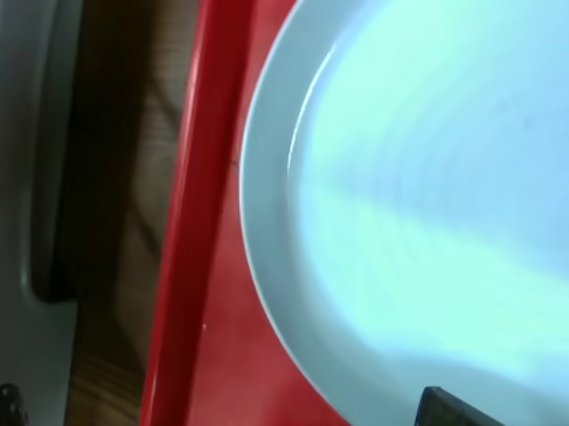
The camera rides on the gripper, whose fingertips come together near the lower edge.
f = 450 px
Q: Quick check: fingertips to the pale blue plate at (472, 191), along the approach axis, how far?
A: The approach-axis offset between the TCP and the pale blue plate at (472, 191) is 6.2cm.
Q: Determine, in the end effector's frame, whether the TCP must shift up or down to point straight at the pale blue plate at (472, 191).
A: In the tool frame, pointing straight at the pale blue plate at (472, 191) requires the gripper to move up.
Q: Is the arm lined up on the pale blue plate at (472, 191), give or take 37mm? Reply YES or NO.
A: NO
